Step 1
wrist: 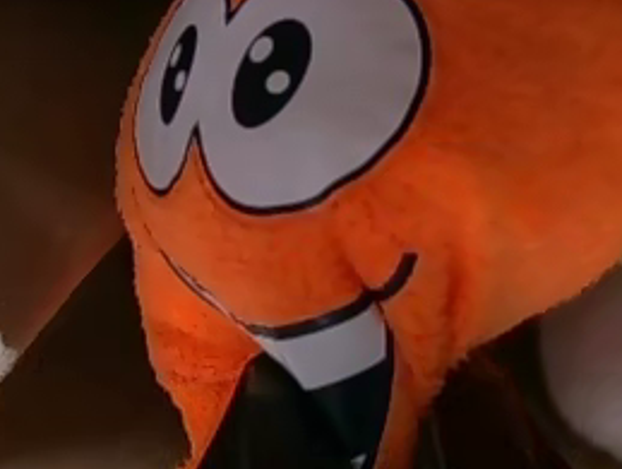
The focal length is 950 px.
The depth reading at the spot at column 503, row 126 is 71 mm.
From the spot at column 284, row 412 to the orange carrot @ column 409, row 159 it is 22 mm.
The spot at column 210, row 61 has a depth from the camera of 85 mm.
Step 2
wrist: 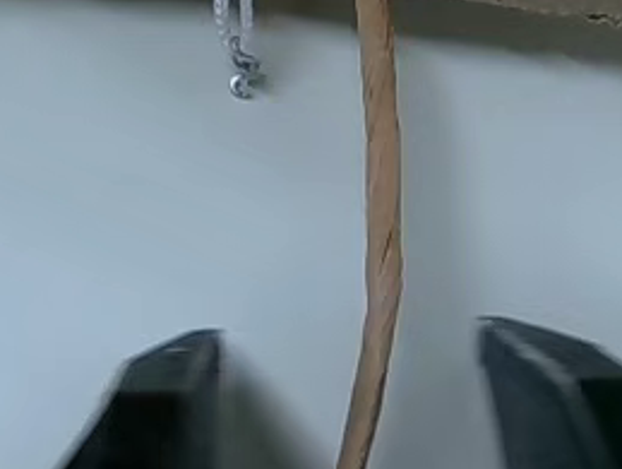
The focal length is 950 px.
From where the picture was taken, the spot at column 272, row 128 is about 121 mm away.
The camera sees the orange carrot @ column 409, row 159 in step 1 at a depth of 71 mm.
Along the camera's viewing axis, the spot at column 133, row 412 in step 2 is 75 mm out.
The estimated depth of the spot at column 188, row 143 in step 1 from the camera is 84 mm.
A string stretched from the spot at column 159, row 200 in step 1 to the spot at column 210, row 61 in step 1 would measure 13 mm.
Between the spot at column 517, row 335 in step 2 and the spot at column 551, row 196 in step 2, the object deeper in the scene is the spot at column 551, row 196 in step 2.
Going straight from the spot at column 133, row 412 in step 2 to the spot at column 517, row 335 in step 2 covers 37 mm.
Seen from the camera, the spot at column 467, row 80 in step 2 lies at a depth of 124 mm.
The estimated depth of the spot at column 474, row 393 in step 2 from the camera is 101 mm.
